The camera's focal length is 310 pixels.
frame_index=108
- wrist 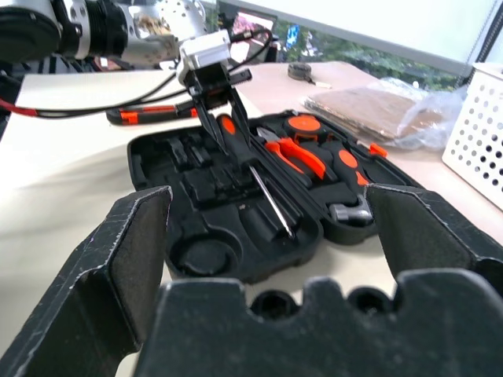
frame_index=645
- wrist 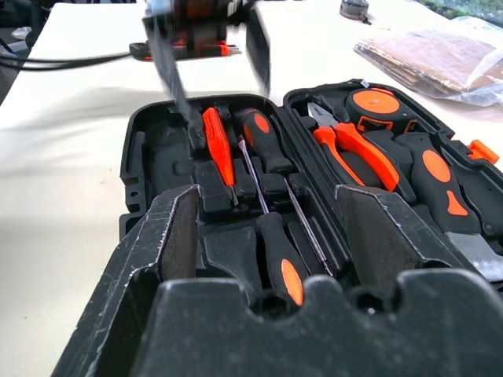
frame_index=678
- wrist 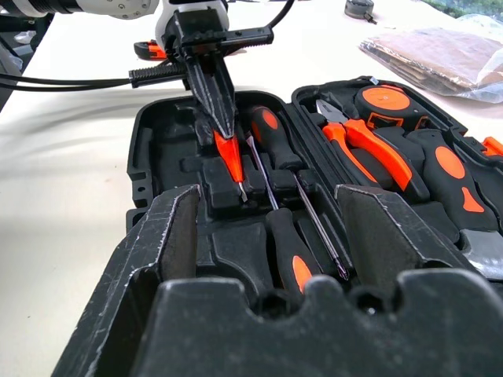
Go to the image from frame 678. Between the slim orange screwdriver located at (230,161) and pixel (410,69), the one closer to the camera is the slim orange screwdriver located at (230,161).
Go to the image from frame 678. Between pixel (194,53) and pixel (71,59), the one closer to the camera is pixel (194,53).
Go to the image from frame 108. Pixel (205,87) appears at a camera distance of 13.1 inches.
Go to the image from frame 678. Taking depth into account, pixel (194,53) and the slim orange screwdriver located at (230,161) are 3.5 inches apart.
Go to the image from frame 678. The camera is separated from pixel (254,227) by 7.7 inches.
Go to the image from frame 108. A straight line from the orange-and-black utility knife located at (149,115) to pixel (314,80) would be 16.1 inches long.
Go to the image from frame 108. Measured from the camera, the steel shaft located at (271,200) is 12.1 inches away.
